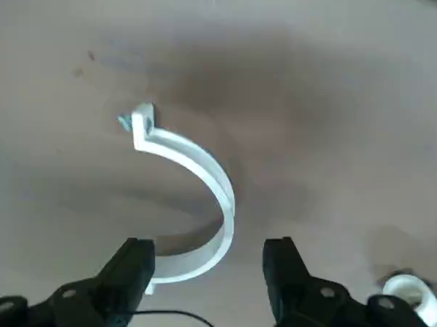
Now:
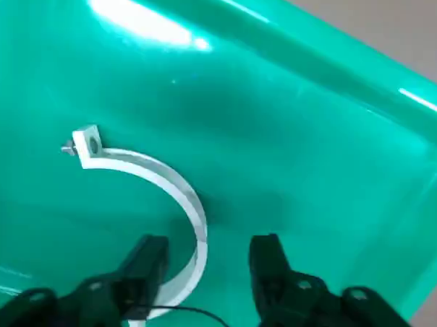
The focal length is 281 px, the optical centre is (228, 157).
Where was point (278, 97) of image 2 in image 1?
out of view
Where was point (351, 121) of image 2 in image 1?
out of view
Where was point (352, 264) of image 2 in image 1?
out of view
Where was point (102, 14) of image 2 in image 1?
out of view
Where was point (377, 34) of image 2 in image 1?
out of view
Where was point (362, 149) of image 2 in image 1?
out of view
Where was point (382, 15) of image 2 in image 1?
out of view
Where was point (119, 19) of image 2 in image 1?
out of view
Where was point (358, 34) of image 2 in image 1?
out of view
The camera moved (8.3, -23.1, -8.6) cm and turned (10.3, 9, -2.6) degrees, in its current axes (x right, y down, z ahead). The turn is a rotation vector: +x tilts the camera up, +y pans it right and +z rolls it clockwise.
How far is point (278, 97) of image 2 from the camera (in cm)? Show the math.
In image 1: out of view, so can't triangulate
Estimated depth: about 17.2 cm
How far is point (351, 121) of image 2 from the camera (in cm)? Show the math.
In image 1: out of view, so can't triangulate
Estimated depth: about 18.1 cm
